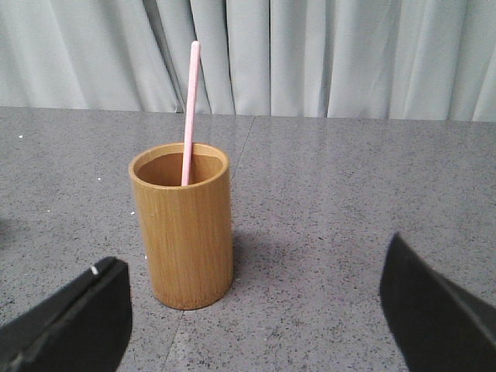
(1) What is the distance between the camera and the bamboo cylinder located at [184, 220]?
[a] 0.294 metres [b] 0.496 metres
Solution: a
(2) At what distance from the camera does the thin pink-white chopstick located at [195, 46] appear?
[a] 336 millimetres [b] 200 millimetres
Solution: a
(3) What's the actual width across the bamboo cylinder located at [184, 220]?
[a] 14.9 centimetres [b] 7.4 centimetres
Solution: b
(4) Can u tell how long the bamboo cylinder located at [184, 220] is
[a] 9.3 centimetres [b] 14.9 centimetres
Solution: b
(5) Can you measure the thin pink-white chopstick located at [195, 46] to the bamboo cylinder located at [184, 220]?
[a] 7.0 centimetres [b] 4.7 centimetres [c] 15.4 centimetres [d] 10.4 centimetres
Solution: c
